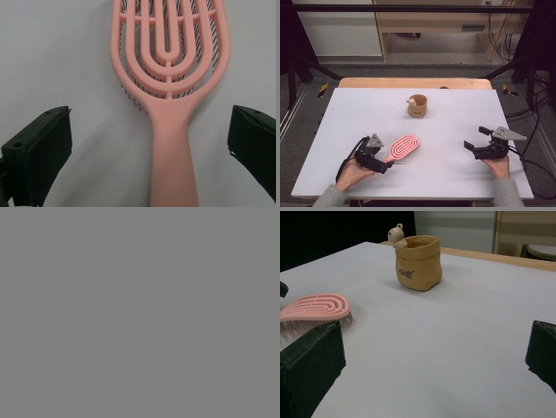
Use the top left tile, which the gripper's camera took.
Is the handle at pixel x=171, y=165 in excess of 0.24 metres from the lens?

no

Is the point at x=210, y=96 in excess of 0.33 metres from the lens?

no

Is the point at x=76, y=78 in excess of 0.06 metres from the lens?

yes

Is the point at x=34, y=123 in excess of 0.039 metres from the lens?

yes

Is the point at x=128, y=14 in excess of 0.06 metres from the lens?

yes

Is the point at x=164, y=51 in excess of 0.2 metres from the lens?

no

